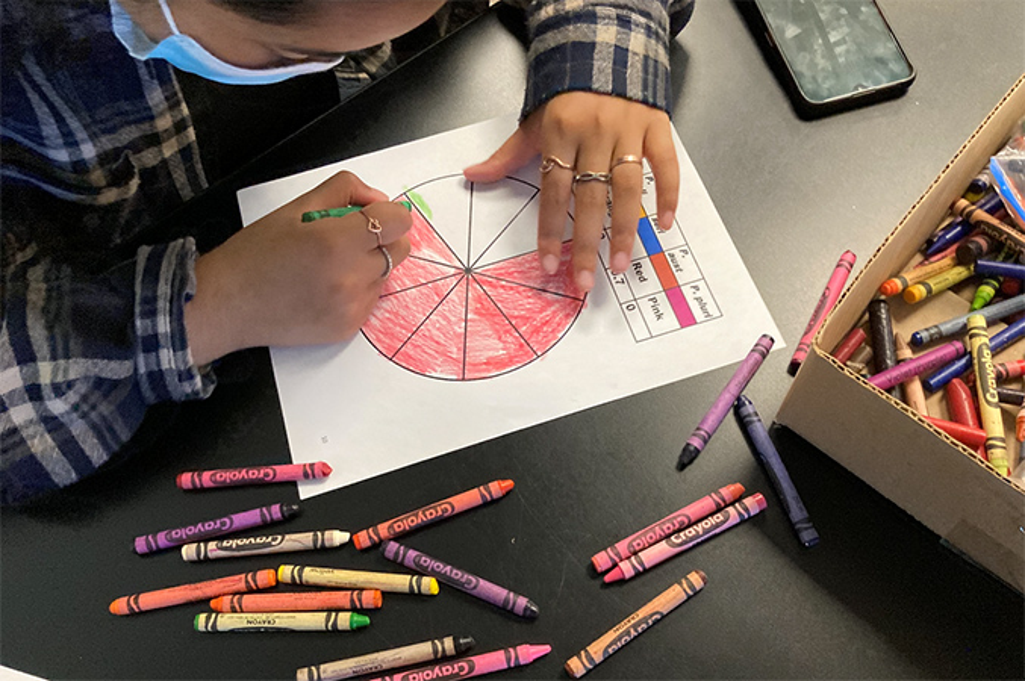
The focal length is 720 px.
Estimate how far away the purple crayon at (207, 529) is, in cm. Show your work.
Edges: (134, 548), (300, 508)
Actual size ≈ 13.5 cm
Size in pixels = √((300 - 134)² + (548 - 508)²) = 171 px
Depth = focal length · actual size / size in pixels = 720 · 13.5 / 171 = 56.8 cm
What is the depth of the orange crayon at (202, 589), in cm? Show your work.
Edges: (109, 609), (276, 577)
Actual size ≈ 13.1 cm
Size in pixels = √((276 - 109)² + (609 - 577)²) = 170 px
Depth = focal length · actual size / size in pixels = 720 · 13.1 / 170 = 55.5 cm
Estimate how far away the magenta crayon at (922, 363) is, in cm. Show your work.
Edges: (873, 386), (963, 345)
Actual size ≈ 7.7 cm
Size in pixels = √((963 - 873)² + (386 - 345)²) = 99 px
Depth = focal length · actual size / size in pixels = 720 · 7.7 / 99 = 56.0 cm
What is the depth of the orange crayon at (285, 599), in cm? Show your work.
Edges: (209, 604), (382, 599)
Actual size ≈ 13.2 cm
Size in pixels = √((382 - 209)² + (604 - 599)²) = 173 px
Depth = focal length · actual size / size in pixels = 720 · 13.2 / 173 = 54.9 cm
